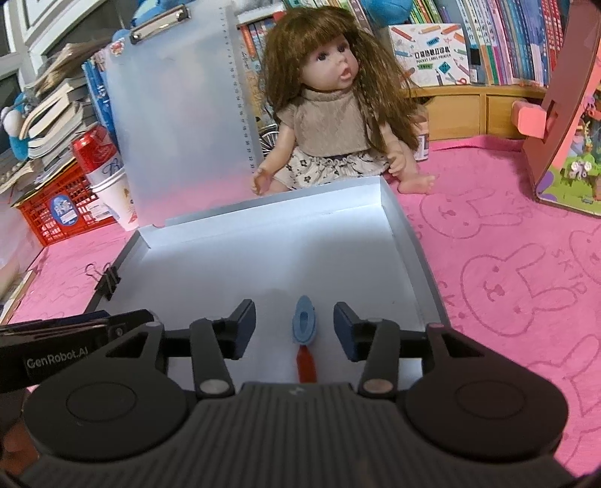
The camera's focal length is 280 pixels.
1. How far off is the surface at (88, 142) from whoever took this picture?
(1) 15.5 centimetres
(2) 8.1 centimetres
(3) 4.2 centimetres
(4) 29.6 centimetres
(4)
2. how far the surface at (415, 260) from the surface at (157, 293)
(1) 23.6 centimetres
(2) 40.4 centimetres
(1)
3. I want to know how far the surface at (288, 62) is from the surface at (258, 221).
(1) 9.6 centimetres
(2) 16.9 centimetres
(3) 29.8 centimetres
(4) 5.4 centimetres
(2)
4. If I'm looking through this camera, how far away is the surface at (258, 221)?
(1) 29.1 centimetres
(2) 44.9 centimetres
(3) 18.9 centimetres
(1)
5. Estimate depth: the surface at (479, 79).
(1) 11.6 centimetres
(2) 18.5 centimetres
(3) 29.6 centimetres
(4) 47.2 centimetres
(3)
